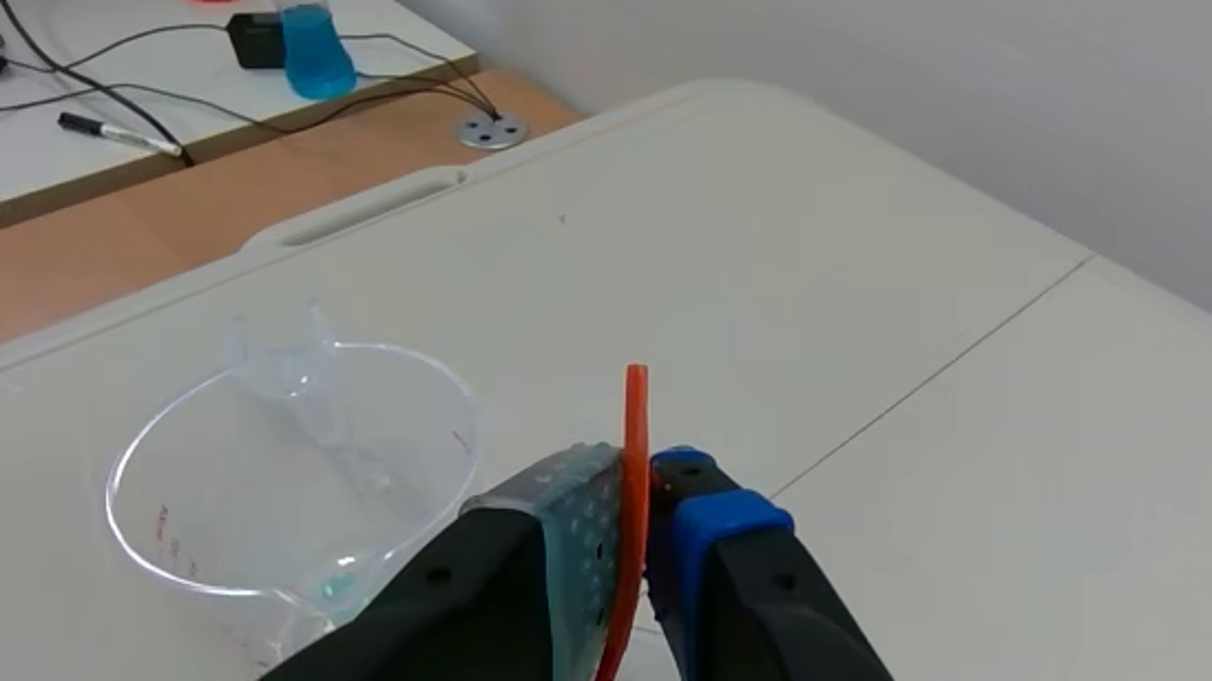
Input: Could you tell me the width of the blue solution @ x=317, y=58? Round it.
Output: I'd put it at 6 cm.
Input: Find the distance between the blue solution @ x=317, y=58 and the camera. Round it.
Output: 89 cm from the camera.
